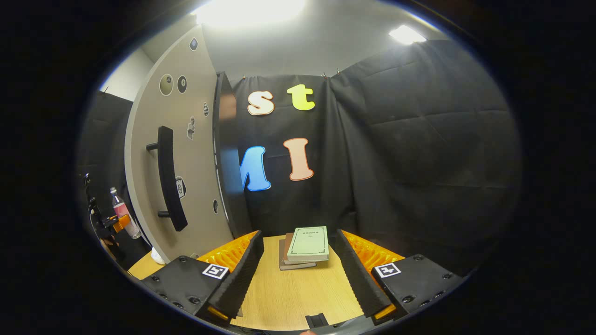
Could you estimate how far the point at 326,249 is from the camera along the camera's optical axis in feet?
1.656

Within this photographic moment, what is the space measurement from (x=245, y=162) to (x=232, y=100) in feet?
1.304

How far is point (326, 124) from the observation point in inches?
34.09

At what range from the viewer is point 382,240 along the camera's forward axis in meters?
0.725

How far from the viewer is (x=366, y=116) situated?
74.2cm

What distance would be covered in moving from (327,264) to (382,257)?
56.1 centimetres

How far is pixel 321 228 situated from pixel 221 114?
0.713m

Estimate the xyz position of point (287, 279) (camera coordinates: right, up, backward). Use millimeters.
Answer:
(-42, -476, -425)

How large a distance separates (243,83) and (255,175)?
754mm

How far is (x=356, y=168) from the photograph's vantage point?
82.3 centimetres

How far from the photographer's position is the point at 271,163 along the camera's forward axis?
0.840 metres

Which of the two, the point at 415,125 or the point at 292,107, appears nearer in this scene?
the point at 415,125

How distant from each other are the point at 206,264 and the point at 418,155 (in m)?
0.798

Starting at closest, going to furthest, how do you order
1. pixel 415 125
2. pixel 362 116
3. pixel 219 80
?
pixel 219 80, pixel 415 125, pixel 362 116

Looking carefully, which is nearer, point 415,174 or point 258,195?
point 415,174

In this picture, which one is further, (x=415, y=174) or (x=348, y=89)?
(x=348, y=89)

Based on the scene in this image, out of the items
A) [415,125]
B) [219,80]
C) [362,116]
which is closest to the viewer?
[219,80]

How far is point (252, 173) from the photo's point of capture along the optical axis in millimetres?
822

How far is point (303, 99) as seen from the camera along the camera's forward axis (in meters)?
0.871

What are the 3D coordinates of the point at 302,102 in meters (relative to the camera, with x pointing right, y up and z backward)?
(0.026, 0.502, -0.871)

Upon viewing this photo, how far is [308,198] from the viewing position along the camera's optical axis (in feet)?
2.846

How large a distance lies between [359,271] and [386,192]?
79.5 cm

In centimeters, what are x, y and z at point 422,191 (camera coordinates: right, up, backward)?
(60.3, -11.6, -53.3)
